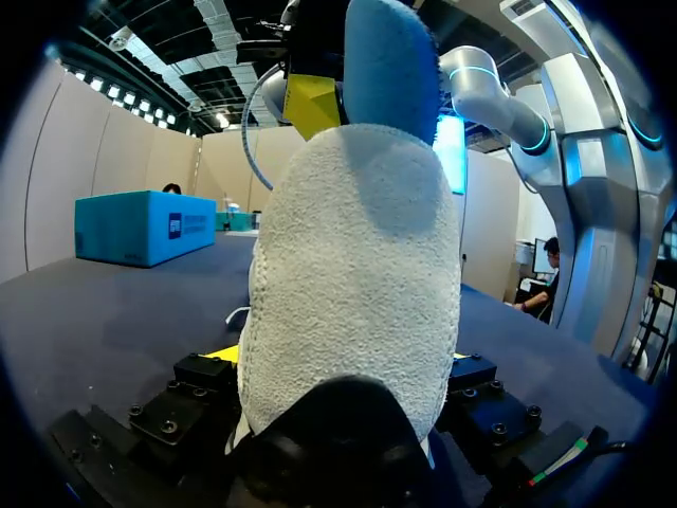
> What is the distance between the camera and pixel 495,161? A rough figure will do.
6 feet
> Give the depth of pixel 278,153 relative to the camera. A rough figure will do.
7 feet
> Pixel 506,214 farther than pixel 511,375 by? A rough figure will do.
6 feet
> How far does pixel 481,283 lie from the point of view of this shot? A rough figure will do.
7 feet
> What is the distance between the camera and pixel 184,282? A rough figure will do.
1 foot
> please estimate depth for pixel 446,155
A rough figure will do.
5 feet
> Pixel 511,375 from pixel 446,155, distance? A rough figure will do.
6 feet
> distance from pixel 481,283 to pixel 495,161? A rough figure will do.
5 feet
